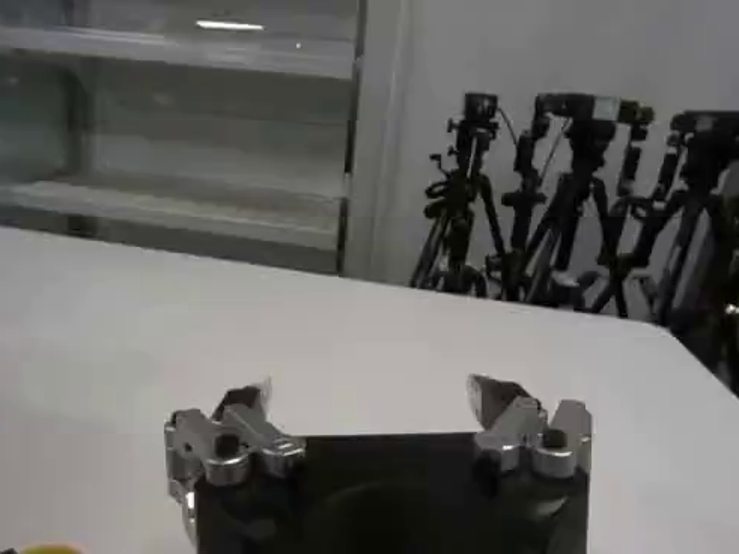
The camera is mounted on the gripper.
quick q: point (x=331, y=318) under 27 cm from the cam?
no
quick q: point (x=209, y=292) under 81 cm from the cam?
yes
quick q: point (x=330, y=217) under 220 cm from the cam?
yes
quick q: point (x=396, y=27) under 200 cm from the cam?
yes
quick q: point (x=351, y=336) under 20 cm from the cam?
no
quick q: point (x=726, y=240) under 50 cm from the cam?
no
